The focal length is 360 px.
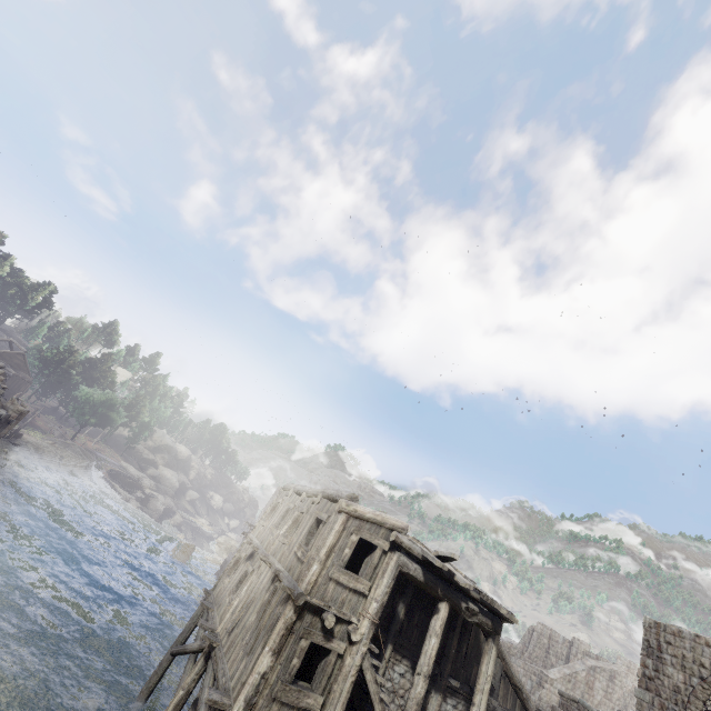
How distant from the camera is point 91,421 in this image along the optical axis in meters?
64.0

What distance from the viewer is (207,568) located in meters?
43.2

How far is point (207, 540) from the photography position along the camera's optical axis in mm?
63344

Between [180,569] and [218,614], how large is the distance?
29.4 metres

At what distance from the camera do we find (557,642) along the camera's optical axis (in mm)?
41000

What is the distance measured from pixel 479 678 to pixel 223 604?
9541 mm

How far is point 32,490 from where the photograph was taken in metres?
32.3

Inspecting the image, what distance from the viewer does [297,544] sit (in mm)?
11766

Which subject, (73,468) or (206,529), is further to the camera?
(206,529)

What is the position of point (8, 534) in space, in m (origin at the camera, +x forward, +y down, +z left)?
(22.88, 11.54, 22.34)

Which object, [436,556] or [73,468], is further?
[73,468]

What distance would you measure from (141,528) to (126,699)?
3493 centimetres

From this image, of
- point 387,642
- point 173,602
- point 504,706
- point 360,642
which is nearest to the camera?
point 360,642

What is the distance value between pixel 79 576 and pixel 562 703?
2999cm

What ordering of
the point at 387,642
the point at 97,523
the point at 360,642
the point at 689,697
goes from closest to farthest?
the point at 360,642
the point at 387,642
the point at 689,697
the point at 97,523

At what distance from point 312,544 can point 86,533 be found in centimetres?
3222

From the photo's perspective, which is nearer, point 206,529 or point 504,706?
point 504,706

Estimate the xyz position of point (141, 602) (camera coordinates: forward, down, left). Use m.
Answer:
(24.62, 17.12, 14.81)

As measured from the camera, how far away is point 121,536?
1446 inches

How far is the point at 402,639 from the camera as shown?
12.4m

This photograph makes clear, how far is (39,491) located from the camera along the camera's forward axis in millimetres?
33312

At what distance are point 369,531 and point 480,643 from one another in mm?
7517

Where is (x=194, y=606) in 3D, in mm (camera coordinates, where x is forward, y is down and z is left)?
(29359, 20689, 13258)
